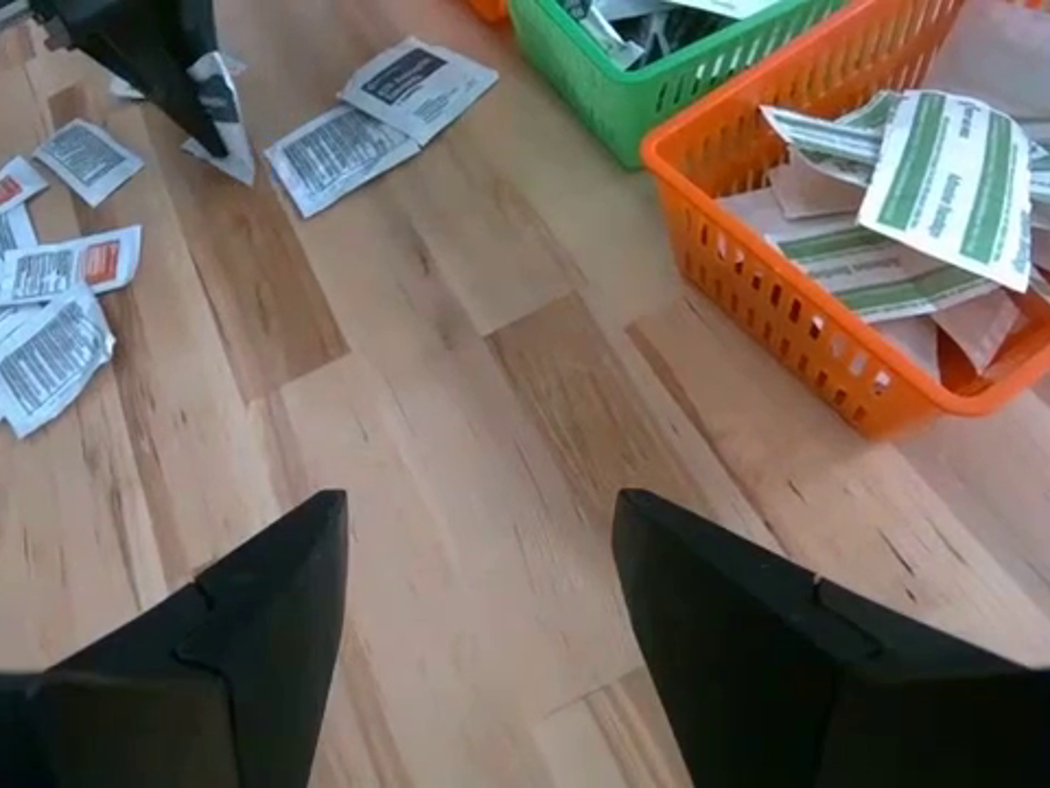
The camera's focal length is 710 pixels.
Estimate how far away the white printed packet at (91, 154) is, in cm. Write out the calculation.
Actual size ≈ 3.1 cm
Opposite edges: (67, 183), (109, 135)
Size in pixels = √((109 − 67)² + (183 − 135)²) = 64 px
Distance = focal length × actual size ÷ size in pixels = 710 × 3.1 ÷ 64 = 34.4 cm
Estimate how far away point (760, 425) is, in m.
0.219
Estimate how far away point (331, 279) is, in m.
0.278
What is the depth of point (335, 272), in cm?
27.8
